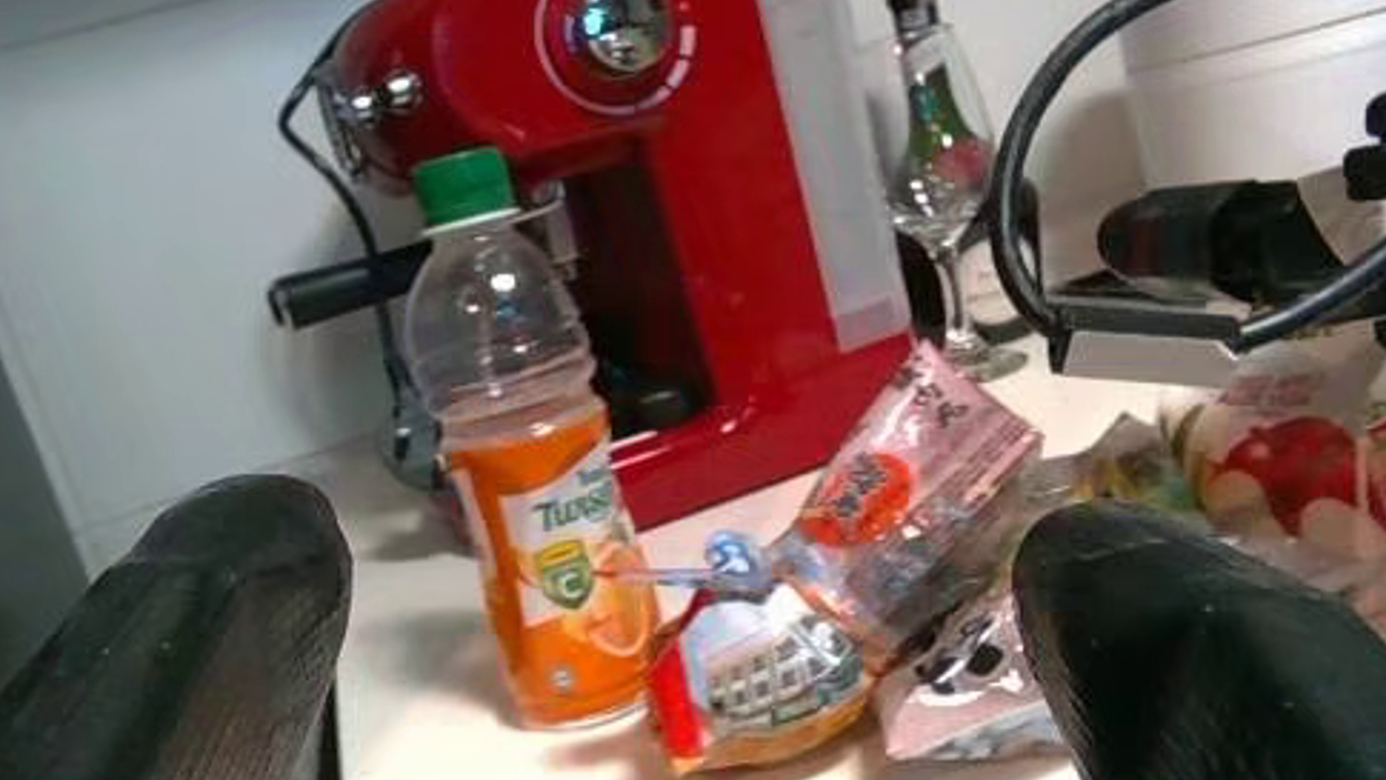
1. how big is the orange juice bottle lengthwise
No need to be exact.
180 millimeters
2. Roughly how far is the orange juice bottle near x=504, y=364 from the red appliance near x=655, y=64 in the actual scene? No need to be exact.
231 millimeters
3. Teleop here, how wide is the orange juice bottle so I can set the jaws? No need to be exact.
52 millimeters
